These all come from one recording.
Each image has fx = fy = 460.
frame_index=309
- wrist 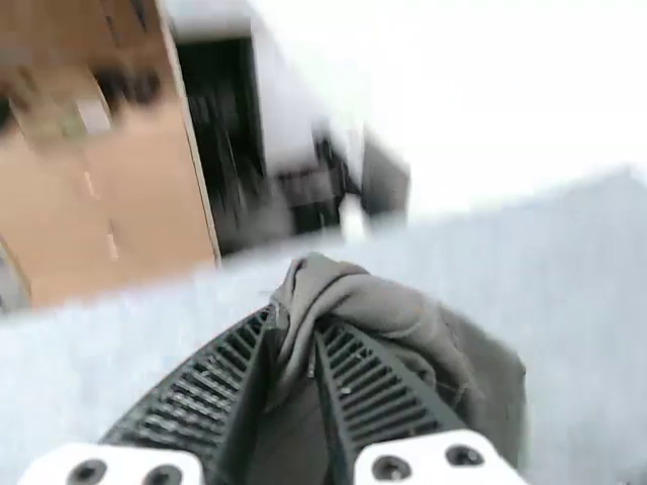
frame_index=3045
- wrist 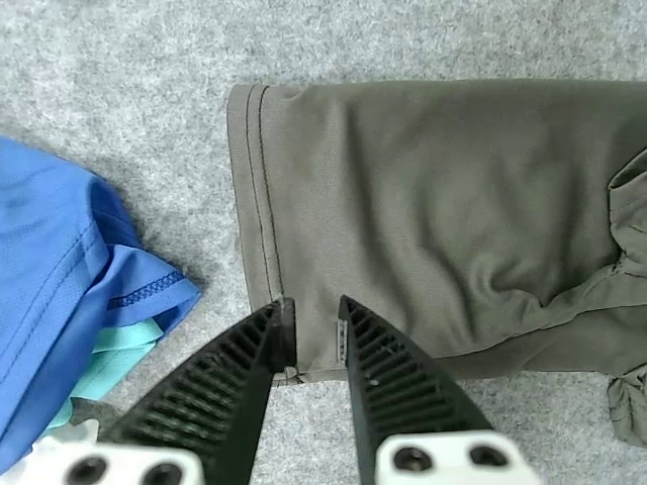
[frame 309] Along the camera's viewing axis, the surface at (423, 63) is 106 cm out.
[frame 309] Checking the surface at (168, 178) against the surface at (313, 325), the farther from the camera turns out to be the surface at (168, 178).
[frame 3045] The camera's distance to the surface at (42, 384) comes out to 20 cm.
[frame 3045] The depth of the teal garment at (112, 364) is 24 cm.
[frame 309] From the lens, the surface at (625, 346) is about 50 cm away.
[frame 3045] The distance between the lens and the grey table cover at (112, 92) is 24 cm.
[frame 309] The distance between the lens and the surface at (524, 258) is 64 cm.
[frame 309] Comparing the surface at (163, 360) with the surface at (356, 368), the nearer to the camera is the surface at (356, 368).
